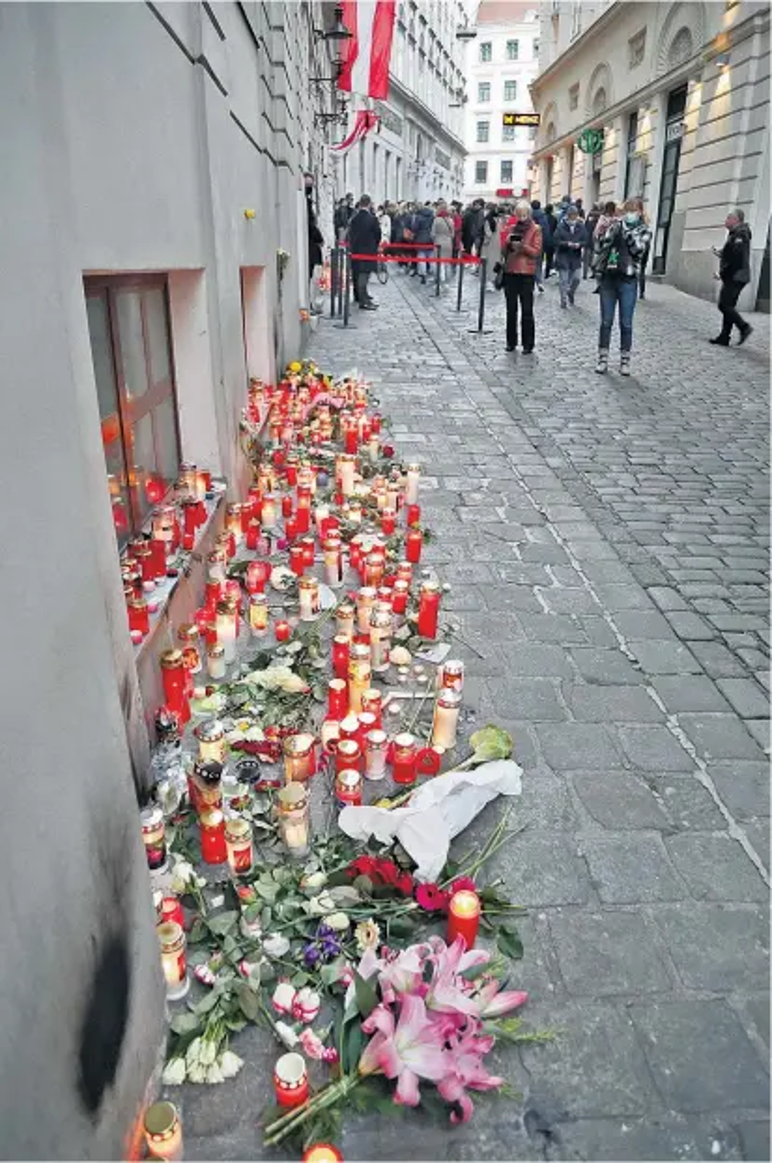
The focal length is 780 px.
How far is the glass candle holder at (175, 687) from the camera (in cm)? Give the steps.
Endpoints: (171, 650), (179, 726)
Actual size ≈ 32.3 cm
Size in pixels = √((179 - 171)² + (726 - 650)²) = 76 px
Depth = focal length · actual size / size in pixels = 780 · 32.3 / 76 = 331.5 cm
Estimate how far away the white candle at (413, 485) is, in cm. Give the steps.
Endpoints: (413, 464), (411, 505)
Actual size ≈ 30.1 cm
Size in pixels = √((413 - 411)² + (505 - 464)²) = 41 px
Depth = focal length · actual size / size in pixels = 780 · 30.1 / 41 = 572.6 cm
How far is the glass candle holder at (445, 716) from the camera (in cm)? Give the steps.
Endpoints: (448, 688), (441, 752)
Actual size ≈ 26.8 cm
Size in pixels = √((448 - 441)² + (752 - 688)²) = 64 px
Depth = focal length · actual size / size in pixels = 780 · 26.8 / 64 = 326.6 cm
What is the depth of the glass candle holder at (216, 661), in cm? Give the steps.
Endpoints: (215, 642), (218, 680)
Actual size ≈ 18.3 cm
Size in pixels = √((218 - 215)² + (680 - 642)²) = 38 px
Depth = focal length · actual size / size in pixels = 780 · 18.3 / 38 = 375.6 cm
